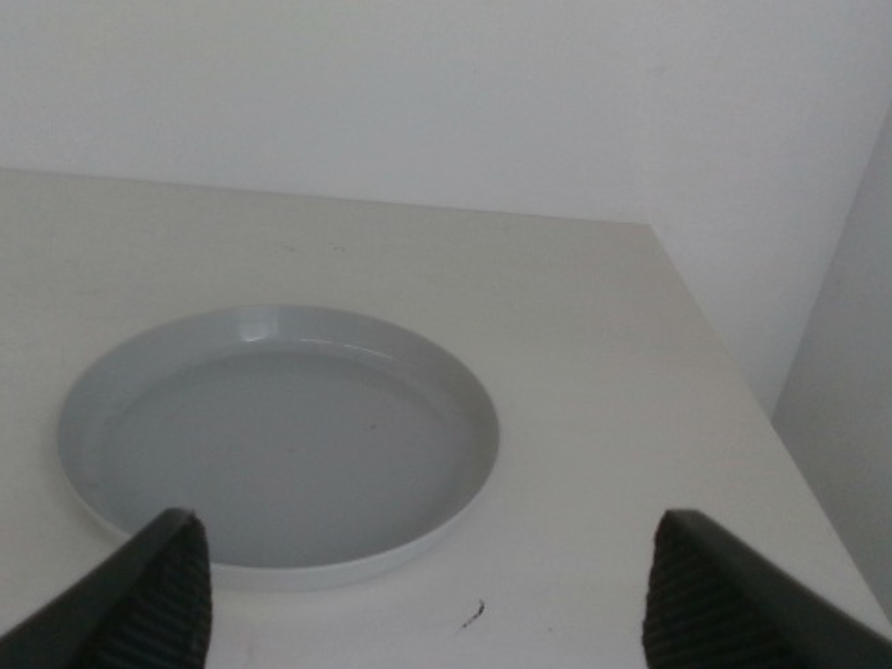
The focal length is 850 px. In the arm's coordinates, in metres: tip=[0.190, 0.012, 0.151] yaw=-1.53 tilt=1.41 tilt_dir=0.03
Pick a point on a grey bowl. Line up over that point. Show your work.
Grey bowl: at (281, 438)
Spot straight below the gripper: below the picture
Offset right in the picture ≈ -0.048 m
Offset up in the picture ≈ 0.231 m
Picture right, in the arm's axes = (cos(yaw), sin(yaw)) = (cos(-1.53), sin(-1.53)) = (0.041, -0.999)
Picture up, in the arm's axes = (-sin(yaw), cos(yaw)) = (0.999, 0.041)
Move = offset right * picture right + offset up * picture up = -0.048 * (0.041, -0.999) + 0.231 * (0.999, 0.041) = (0.229, 0.057) m
Target = tip + move = (0.190, 0.012) + (0.229, 0.057) = (0.419, 0.069) m
Distance to move = sqrt(0.229^2 + 0.057^2) = 0.236 m
Already lined up (within 0.02 m)? 0.236 >= 0.02, so no
